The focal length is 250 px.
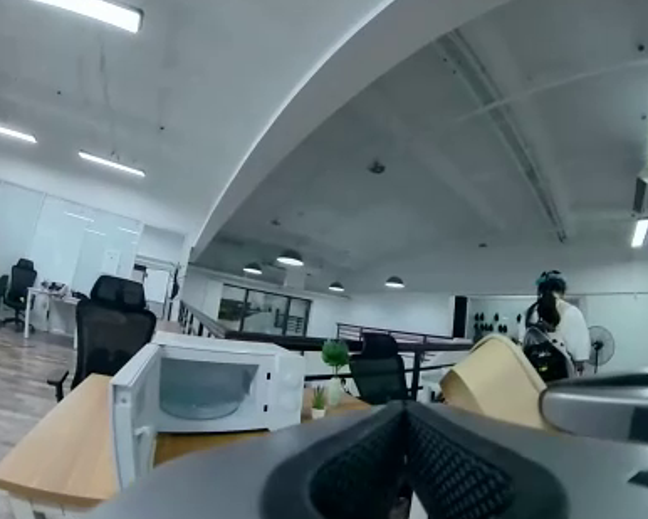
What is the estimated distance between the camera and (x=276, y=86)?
273.8 cm

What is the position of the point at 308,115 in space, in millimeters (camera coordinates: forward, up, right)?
(1290, 763, -113)

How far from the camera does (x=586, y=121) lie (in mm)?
1571

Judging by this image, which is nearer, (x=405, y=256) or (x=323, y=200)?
(x=323, y=200)

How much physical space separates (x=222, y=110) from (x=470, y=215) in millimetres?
4510

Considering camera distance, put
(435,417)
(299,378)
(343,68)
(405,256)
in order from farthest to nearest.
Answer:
(405,256)
(343,68)
(299,378)
(435,417)

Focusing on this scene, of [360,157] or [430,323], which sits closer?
[360,157]

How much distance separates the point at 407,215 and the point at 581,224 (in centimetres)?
355.1

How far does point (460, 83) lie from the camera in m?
1.999

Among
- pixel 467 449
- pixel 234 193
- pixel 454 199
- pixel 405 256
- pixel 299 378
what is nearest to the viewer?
pixel 467 449

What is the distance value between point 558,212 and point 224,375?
497.7 centimetres

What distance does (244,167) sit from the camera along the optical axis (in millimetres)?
1960

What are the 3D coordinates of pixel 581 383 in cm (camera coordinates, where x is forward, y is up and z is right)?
(9.6, -8.1, 16.0)

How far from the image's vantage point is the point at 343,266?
672.5cm

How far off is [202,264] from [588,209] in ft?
27.985

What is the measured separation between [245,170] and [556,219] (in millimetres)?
4842

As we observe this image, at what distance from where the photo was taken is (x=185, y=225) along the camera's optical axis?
5285 mm

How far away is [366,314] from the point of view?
615.7cm

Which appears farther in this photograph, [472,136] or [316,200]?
[316,200]

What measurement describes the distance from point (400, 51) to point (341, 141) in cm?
265.8

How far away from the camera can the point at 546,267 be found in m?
4.040

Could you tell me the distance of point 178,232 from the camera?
532.0 centimetres

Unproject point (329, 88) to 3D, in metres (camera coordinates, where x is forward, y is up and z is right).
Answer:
(1.083, 0.793, -0.010)
